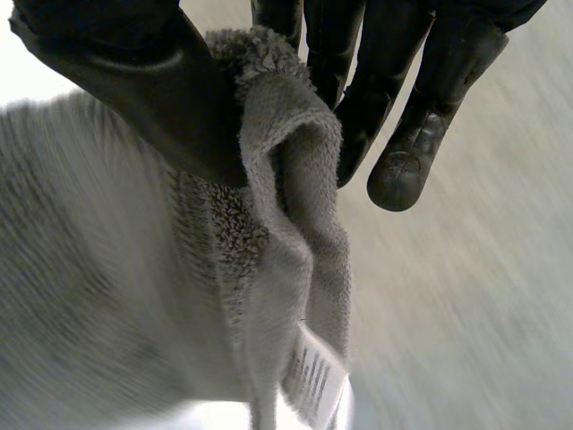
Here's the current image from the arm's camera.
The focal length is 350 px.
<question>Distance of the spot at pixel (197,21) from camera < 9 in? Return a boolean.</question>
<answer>False</answer>
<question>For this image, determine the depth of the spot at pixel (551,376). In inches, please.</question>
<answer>~20.2 in</answer>
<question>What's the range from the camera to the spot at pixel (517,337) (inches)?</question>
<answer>~20.5 in</answer>
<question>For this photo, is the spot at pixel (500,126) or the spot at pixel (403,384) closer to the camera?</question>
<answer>The spot at pixel (500,126)</answer>
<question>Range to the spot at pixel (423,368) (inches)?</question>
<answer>~22.4 in</answer>
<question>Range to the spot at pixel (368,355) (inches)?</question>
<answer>~23.3 in</answer>
